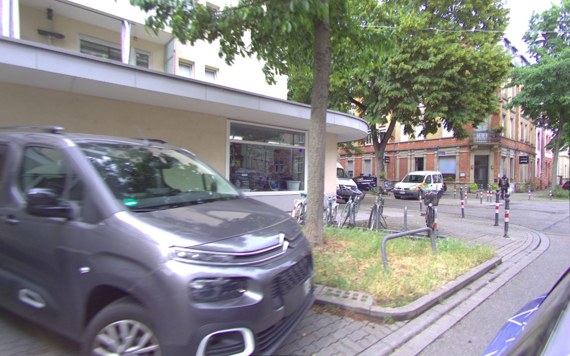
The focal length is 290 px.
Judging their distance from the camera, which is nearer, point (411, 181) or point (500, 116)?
point (411, 181)

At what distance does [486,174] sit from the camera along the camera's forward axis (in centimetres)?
2794

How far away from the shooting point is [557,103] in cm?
2311

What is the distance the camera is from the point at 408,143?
32204 millimetres

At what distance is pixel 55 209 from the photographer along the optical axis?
6.97 feet

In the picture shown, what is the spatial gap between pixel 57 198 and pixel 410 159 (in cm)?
3369

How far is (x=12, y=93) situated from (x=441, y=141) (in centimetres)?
3128

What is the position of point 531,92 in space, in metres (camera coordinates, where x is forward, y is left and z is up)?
(21.26, -18.05, 5.70)

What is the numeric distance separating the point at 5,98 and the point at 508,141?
34.7 metres

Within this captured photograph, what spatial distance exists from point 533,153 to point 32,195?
44181 mm

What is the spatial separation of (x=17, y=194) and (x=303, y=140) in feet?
30.9

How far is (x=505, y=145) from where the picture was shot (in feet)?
89.3

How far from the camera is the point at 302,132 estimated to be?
11.4 m

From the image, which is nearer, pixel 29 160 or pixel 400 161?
pixel 29 160

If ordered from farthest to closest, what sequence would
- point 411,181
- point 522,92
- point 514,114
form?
point 514,114, point 522,92, point 411,181

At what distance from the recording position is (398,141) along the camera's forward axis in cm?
3388

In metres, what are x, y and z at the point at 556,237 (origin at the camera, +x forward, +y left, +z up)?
(6.95, -6.49, -1.43)

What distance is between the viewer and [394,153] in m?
33.6

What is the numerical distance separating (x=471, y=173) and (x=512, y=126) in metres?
6.89

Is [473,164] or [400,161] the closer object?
[473,164]

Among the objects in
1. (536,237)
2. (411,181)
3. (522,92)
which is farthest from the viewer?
(522,92)

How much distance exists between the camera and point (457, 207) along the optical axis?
1376cm

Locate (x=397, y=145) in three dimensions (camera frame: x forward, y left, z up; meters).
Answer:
(33.42, -13.14, 3.22)
